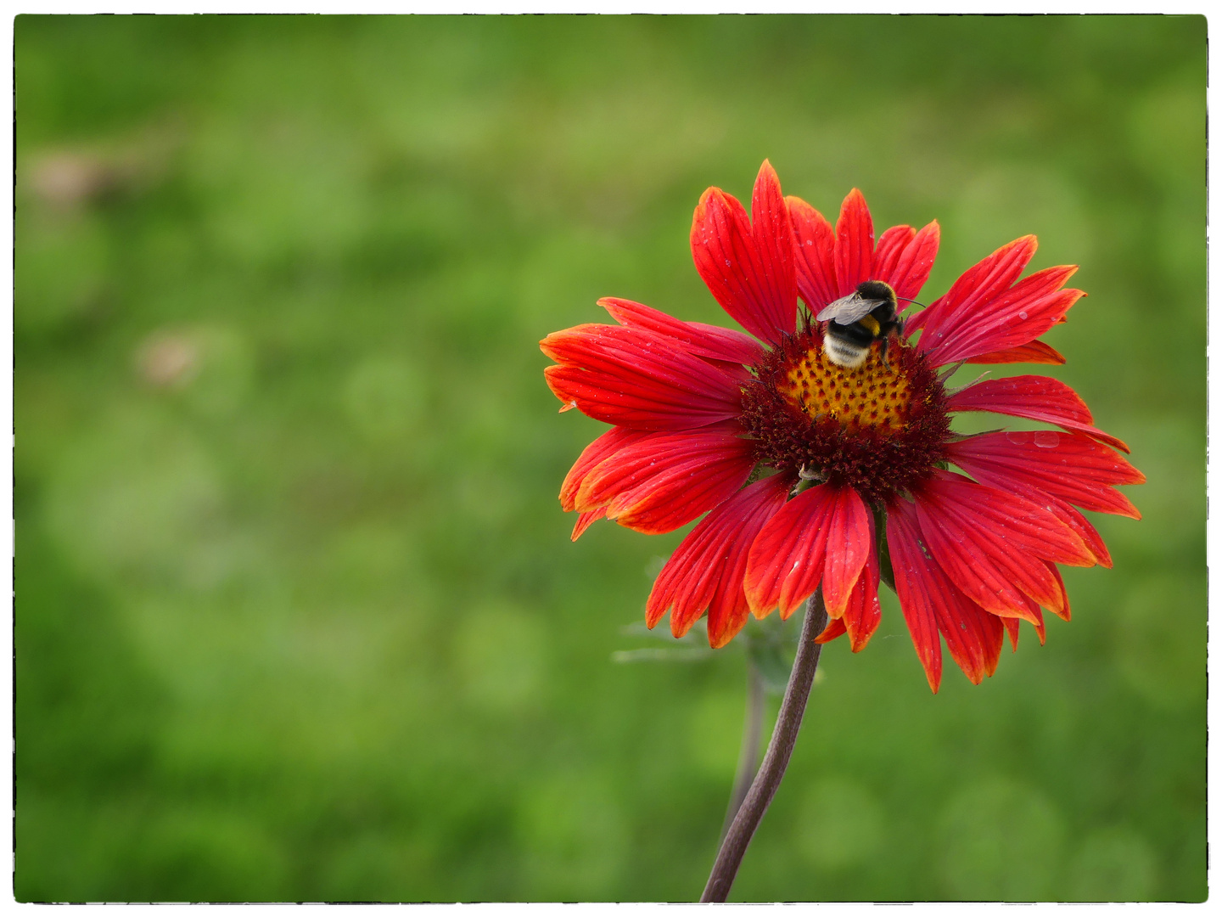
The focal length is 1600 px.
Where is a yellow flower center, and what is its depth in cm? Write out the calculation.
Pixel: (852, 388)
Edges: (781, 382), (910, 394)
Apparent span = √((910 − 781)² + (394 − 382)²) = 130 px
True span ≈ 1.7 cm
Depth = focal length × true span ÷ apparent span = 1600 × 1.7 ÷ 130 = 20.9 cm
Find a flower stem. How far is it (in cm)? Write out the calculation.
Pixel: (771, 756)
Edges: (718, 900), (822, 594)
Apparent span = √((822 − 718)² + (900 − 594)²) = 323 px
True span ≈ 3.7 cm
Depth = focal length × true span ÷ apparent span = 1600 × 3.7 ÷ 323 = 18.3 cm
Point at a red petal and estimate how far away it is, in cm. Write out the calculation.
Pixel: (636, 379)
Edges: (539, 345), (739, 406)
Apparent span = √((739 − 539)² + (406 − 345)²) = 209 px
True span ≈ 2.6 cm
Depth = focal length × true span ÷ apparent span = 1600 × 2.6 ÷ 209 = 19.9 cm
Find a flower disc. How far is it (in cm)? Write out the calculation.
Pixel: (849, 416)
Edges: (743, 394), (949, 435)
Apparent span = √((949 − 743)² + (435 − 394)²) = 210 px
True span ≈ 2.7 cm
Depth = focal length × true span ÷ apparent span = 1600 × 2.7 ÷ 210 = 20.6 cm
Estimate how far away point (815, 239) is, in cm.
21.3
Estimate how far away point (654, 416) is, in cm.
19.9
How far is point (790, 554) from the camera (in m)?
0.186
